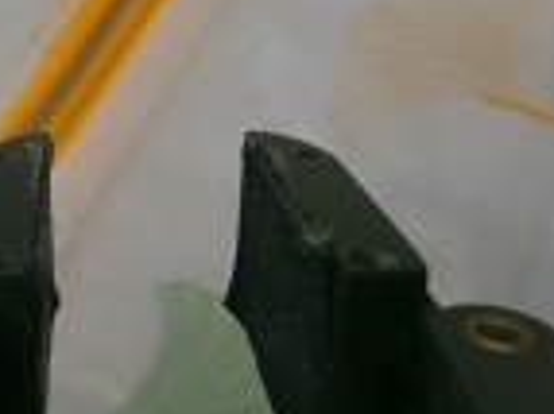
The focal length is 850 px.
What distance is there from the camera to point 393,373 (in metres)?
0.08

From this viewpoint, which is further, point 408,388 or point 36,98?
point 36,98

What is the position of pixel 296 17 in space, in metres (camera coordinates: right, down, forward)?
(0.003, -0.037, 0.168)

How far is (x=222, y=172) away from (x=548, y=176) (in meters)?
0.05

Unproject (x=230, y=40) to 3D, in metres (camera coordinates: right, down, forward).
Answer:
(-0.009, -0.033, 0.167)

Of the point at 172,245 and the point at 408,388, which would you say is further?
the point at 172,245

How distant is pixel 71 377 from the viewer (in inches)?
5.36

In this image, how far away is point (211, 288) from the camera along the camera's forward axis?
5.61 inches

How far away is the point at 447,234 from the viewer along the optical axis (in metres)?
0.14

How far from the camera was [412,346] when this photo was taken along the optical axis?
3.07 inches

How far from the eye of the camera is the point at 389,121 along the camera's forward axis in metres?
0.15

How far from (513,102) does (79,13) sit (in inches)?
3.39

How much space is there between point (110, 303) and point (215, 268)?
0.74 inches

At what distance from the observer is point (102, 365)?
0.14m

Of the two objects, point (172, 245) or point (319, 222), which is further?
point (172, 245)

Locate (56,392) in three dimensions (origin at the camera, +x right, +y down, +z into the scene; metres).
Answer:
(-0.036, 0.031, 0.135)

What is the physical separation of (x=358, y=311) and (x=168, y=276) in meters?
0.07

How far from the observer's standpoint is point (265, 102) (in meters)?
0.16

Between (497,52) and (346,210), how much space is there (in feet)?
0.28

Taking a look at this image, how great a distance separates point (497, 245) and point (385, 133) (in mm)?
27

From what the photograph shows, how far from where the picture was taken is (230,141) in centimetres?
15.6
